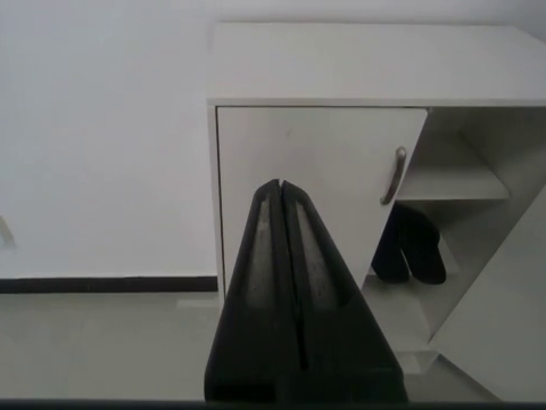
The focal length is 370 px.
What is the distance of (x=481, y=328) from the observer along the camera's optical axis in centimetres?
80.1

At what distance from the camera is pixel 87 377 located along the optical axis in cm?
94.3

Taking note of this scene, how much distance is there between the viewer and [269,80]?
449 millimetres

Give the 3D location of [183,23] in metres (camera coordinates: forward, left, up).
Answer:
(0.637, 0.154, 0.312)

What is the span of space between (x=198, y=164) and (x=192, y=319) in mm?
492

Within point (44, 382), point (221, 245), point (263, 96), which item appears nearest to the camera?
point (263, 96)

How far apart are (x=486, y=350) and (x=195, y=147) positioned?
759 millimetres

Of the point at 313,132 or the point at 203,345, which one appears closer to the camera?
the point at 313,132

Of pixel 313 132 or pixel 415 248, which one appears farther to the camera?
pixel 415 248

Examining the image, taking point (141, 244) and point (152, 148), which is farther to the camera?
point (141, 244)

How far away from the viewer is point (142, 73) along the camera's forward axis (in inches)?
26.97

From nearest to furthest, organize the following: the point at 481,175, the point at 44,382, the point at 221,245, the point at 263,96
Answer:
the point at 263,96, the point at 221,245, the point at 481,175, the point at 44,382

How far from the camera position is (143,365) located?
0.976 meters

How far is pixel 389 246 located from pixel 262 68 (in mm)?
533

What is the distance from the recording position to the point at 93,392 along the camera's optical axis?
921mm

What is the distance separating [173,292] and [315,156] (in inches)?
31.83

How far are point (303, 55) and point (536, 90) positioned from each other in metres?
0.294

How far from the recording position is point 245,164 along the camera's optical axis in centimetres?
46.6

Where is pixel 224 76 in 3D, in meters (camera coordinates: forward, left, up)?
(0.451, 0.059, 0.155)

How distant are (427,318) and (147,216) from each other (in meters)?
0.760

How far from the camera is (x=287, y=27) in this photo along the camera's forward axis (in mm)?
611

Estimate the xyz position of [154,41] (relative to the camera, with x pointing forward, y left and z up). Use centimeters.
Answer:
(65.1, 21.1, 28.9)

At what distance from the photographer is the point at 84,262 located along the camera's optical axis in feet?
3.351
